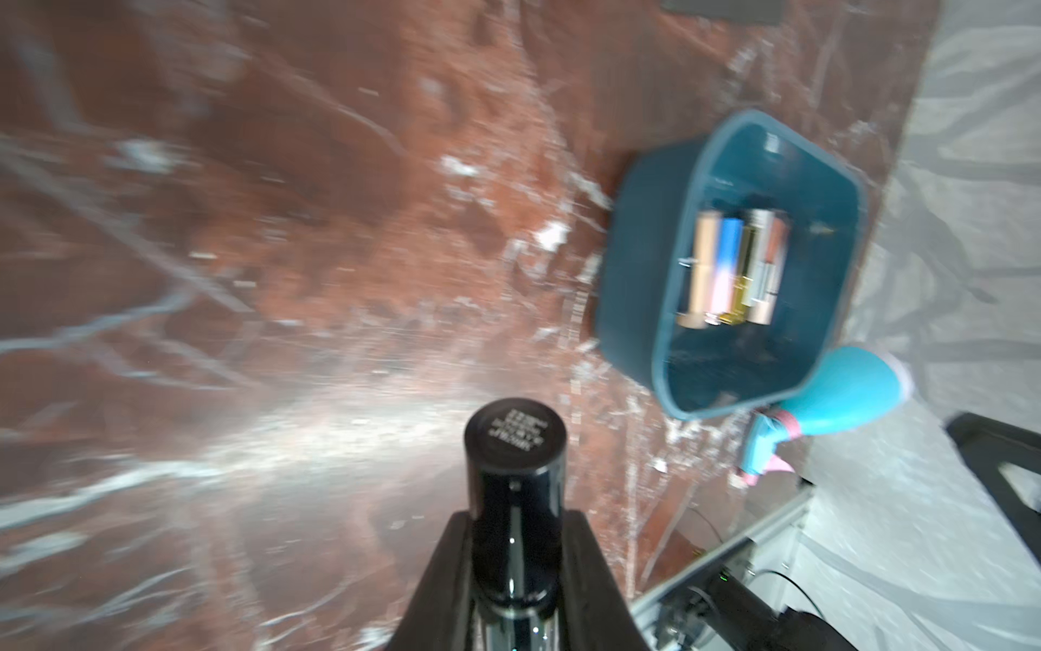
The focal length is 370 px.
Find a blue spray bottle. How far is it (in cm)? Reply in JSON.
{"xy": [862, 383], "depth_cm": 42.6}
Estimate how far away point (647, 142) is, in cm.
24.3
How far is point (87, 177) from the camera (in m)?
0.117
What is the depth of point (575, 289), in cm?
23.8
